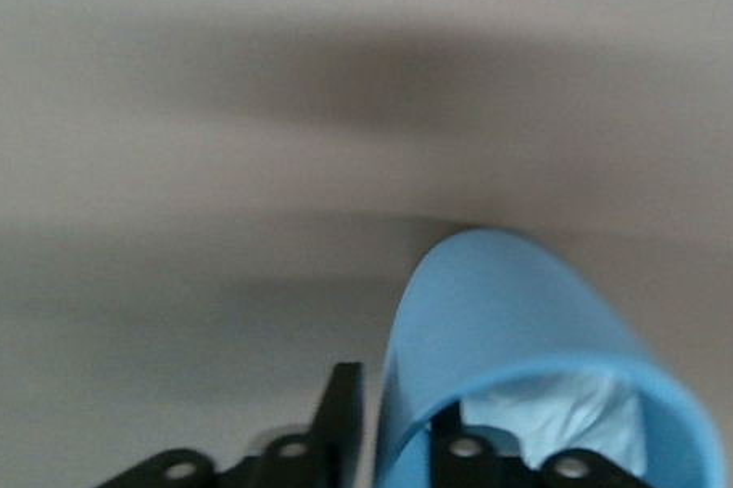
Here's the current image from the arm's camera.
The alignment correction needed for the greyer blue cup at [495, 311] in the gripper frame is 2.7 cm to the right and 2.1 cm up.
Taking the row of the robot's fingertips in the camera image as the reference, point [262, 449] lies below it.
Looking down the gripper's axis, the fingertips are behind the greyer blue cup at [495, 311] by 1.0 cm.
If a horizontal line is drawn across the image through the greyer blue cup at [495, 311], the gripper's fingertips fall below it.
